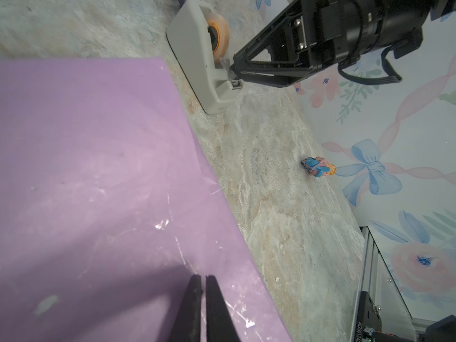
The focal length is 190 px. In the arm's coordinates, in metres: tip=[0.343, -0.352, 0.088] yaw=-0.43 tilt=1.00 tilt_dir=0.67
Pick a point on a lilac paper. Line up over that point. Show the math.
Lilac paper: pixel (87, 114)
Going straight down, the gripper lands at: (144, 276)
Offset right in the picture ≈ -0.063 m
Offset up in the picture ≈ 0.057 m
Picture right, in the arm's axes = (cos(yaw), sin(yaw)) = (cos(-0.43), sin(-0.43)) = (0.909, -0.417)
Picture up, in the arm's axes = (-sin(yaw), cos(yaw)) = (0.417, 0.909)
Move = offset right × picture right + offset up × picture up = -0.063 × (0.909, -0.417) + 0.057 × (0.417, 0.909) = (-0.033, 0.078) m
Goal = tip + move = (0.343, -0.352) + (-0.033, 0.078) = (0.310, -0.274) m
Length of the move = √((-0.033)² + 0.078²) = 0.085 m
Lined up to begin with (within 0.02 m)? 0.085 ≥ 0.02, so no
